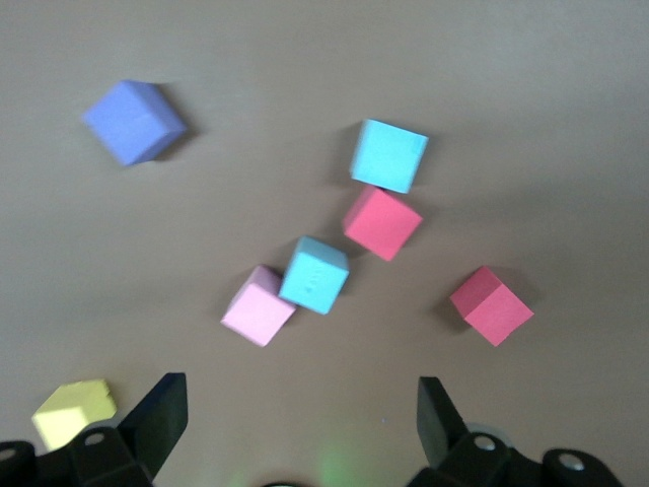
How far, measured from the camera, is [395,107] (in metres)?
0.439

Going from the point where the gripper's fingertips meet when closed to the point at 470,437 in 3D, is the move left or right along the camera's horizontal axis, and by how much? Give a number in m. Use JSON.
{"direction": "right", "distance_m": 0.050}

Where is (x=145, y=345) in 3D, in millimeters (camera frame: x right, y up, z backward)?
(-248, -133, -532)

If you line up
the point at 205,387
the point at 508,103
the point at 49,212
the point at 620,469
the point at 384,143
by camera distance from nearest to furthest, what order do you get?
the point at 384,143 → the point at 508,103 → the point at 49,212 → the point at 205,387 → the point at 620,469

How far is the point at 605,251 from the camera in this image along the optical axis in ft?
1.625

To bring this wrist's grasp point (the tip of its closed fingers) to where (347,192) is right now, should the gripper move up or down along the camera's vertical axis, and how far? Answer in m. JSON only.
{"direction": "up", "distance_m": 0.129}

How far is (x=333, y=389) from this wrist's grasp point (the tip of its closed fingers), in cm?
41.7

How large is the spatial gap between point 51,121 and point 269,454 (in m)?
0.531

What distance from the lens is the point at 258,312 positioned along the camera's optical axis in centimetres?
45.2

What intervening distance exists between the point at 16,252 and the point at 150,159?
0.217 m

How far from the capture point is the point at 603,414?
1.891ft

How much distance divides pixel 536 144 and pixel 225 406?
0.535m

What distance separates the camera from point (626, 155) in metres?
0.458

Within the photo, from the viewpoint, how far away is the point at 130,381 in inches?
21.69

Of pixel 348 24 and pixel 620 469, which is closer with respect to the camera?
pixel 348 24

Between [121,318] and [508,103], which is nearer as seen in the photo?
[508,103]

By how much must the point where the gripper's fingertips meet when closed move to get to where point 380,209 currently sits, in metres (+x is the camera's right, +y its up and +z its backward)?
(0.066, 0.103, -0.250)

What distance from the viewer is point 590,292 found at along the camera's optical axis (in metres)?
0.514

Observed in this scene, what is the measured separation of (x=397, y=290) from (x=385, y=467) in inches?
11.78

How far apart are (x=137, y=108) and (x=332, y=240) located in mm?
254

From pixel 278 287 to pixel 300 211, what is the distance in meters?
0.096

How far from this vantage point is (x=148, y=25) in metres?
0.410

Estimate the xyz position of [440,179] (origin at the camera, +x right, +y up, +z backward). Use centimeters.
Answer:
(13.4, 8.2, -46.5)

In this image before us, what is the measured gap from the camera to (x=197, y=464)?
1.968 ft

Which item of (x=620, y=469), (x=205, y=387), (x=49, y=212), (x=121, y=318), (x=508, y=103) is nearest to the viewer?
(x=508, y=103)

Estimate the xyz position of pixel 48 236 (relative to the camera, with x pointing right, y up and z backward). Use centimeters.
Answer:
(-34.6, 1.4, -48.2)

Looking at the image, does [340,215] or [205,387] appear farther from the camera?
[205,387]
